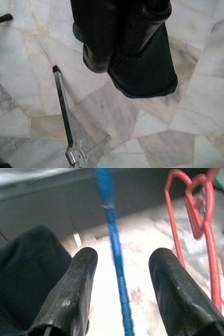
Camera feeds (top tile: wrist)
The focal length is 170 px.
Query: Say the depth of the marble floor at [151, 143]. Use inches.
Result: 32.6
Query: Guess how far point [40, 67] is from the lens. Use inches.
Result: 26.2
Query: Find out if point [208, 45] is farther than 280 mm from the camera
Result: yes
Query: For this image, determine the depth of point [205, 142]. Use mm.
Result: 837
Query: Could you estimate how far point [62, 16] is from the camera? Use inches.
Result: 23.8
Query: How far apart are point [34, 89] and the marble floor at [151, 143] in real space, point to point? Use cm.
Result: 58.9
